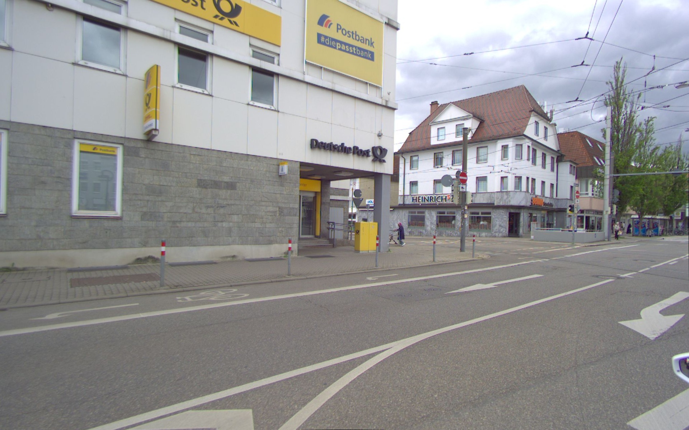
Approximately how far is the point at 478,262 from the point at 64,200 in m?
12.9

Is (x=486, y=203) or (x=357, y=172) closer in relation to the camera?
(x=357, y=172)

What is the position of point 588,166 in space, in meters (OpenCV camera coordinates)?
(31.65, -6.48, 46.27)

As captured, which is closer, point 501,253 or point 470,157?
point 501,253

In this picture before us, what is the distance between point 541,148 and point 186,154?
38.7 m

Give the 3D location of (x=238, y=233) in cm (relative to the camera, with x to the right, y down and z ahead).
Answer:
(-360, 51, 1174)

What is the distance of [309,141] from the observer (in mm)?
13428

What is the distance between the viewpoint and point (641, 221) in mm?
44549

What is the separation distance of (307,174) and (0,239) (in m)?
11.8

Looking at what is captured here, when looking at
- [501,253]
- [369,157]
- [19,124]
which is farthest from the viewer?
[501,253]

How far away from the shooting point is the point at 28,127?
843cm

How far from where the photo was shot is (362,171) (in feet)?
54.2

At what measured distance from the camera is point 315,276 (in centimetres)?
930

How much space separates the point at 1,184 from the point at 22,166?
0.56 metres

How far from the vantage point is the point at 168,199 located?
10.4m

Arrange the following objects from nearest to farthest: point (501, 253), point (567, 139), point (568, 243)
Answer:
point (501, 253) → point (568, 243) → point (567, 139)

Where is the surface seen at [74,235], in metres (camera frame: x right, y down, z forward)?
(-7.01, 0.45, 9.07)

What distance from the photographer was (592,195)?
155 ft

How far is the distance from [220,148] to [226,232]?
259cm

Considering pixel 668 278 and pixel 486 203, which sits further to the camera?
pixel 486 203

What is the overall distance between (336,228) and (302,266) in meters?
9.77

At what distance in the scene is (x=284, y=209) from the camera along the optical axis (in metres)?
12.8

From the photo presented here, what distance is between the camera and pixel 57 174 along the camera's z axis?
8.81 meters
